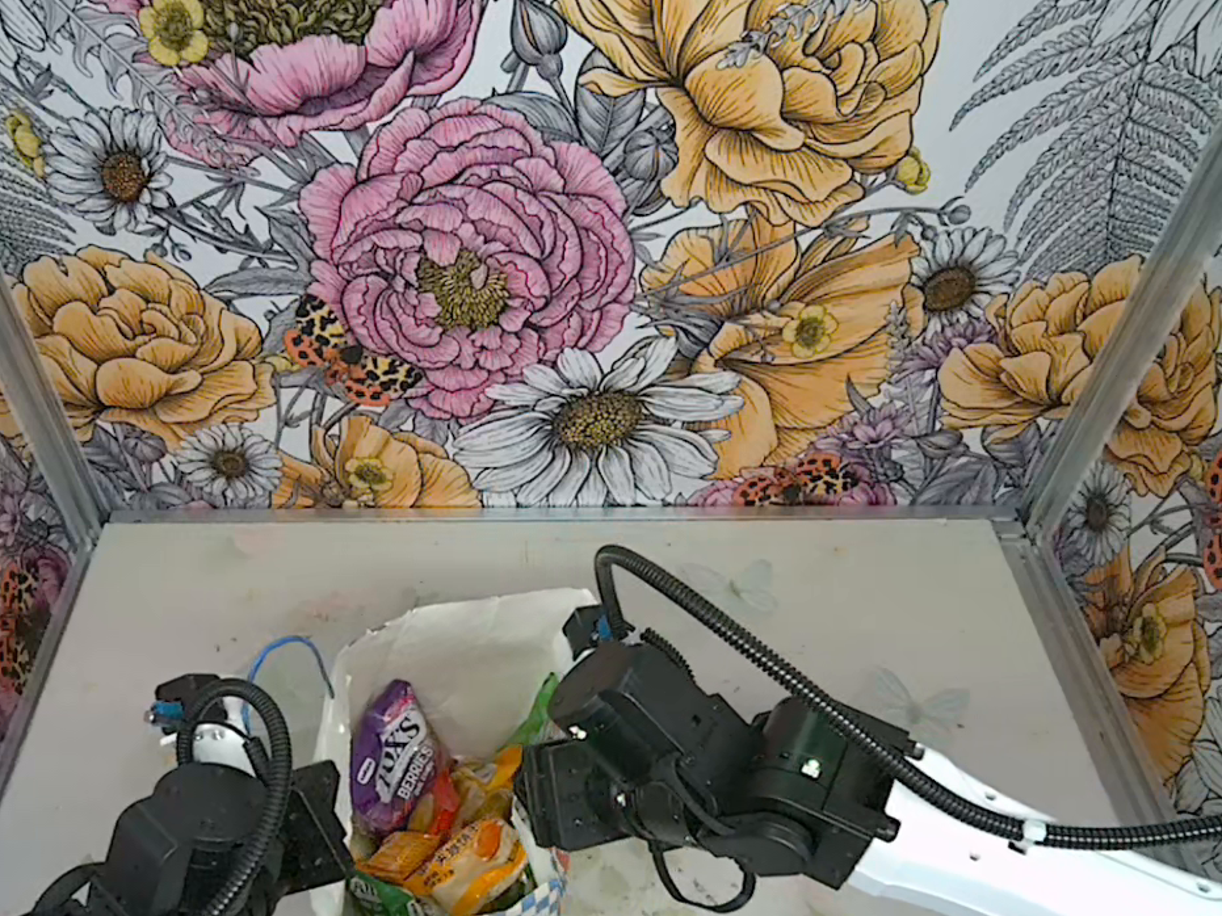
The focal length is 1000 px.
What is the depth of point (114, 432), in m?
1.16
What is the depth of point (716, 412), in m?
1.16
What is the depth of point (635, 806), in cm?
56.8
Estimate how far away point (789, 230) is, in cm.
98.9
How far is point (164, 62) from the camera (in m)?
0.86
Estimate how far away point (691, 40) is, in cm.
86.0
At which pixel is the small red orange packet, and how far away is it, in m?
(445, 805), 0.829 m
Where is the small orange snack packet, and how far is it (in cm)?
(399, 858), 79.9 cm
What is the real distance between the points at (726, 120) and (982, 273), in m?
0.33
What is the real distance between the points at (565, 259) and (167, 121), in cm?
38.9
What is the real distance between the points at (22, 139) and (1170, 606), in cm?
122.1
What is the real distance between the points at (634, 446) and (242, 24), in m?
0.59
